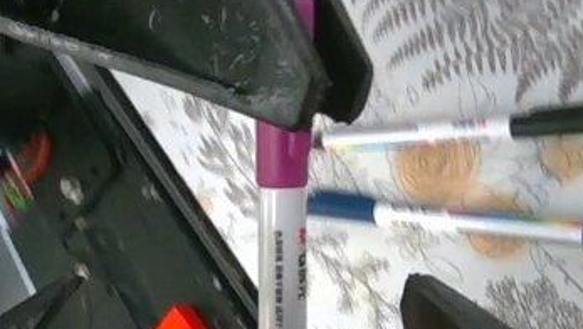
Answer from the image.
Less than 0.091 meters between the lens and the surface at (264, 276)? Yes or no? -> No
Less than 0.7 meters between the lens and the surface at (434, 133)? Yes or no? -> Yes
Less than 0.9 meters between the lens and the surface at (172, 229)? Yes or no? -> Yes
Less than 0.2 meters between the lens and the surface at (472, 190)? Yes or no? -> No
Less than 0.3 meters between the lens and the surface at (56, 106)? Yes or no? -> No
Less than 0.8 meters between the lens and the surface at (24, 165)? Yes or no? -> Yes
